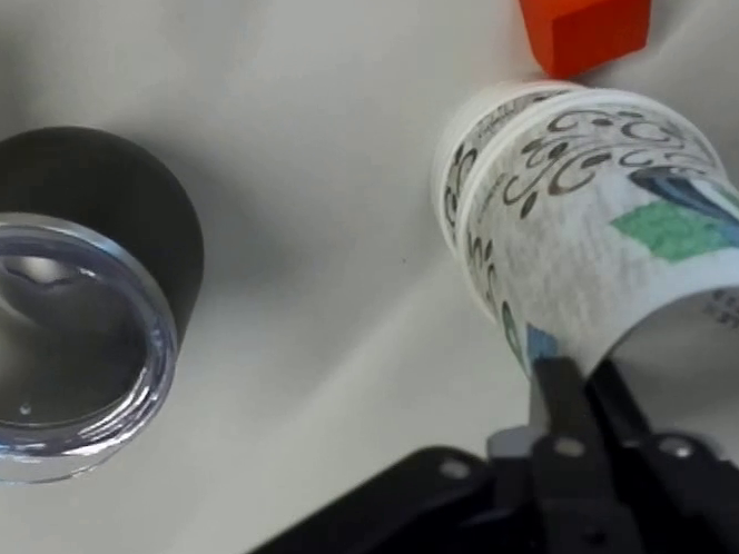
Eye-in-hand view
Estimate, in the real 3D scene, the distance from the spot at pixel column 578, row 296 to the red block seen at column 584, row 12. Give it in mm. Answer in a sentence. Measured in 3D, the distance from the spot at pixel column 578, row 296 to the red block seen at column 584, row 12 is 163 millimetres.
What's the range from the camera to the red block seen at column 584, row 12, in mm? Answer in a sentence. The distance from the camera to the red block seen at column 584, row 12 is 299 millimetres.
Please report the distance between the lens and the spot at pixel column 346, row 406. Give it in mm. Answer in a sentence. The picture puts the spot at pixel column 346, row 406 at a depth of 400 millimetres.
